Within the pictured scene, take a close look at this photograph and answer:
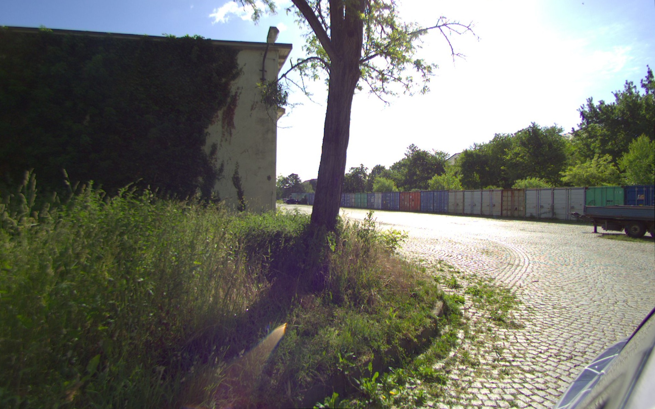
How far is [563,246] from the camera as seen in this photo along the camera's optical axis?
11.4 metres

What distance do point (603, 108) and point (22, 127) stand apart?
51.6 meters

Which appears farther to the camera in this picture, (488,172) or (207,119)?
(488,172)

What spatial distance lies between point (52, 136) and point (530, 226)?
23543 mm

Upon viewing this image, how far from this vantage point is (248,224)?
18.8 ft

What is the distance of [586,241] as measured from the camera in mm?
12540

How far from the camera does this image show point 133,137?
8.84 meters

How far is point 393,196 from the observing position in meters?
49.5

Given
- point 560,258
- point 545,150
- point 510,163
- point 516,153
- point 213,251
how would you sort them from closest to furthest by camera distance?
point 213,251 < point 560,258 < point 545,150 < point 510,163 < point 516,153

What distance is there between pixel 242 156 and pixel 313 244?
584cm

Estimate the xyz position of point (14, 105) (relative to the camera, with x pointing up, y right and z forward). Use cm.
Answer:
(212, -714, 784)

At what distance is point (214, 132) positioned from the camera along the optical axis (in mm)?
9511

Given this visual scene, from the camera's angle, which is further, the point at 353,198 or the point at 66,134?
the point at 353,198

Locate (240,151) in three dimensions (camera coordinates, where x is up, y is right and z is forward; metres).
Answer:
(1.35, -2.38, 9.74)

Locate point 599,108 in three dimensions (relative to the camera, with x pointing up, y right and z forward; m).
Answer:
(10.48, 32.76, 40.08)

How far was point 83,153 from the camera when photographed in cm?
829

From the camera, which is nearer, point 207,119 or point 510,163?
point 207,119

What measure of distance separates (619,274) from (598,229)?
1391 centimetres

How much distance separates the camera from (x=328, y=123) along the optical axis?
5.61 meters

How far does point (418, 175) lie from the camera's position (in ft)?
246

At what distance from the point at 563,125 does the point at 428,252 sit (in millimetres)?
74365

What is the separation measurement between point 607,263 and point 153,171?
11426mm

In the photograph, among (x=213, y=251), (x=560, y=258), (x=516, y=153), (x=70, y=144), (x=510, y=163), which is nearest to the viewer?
(x=213, y=251)
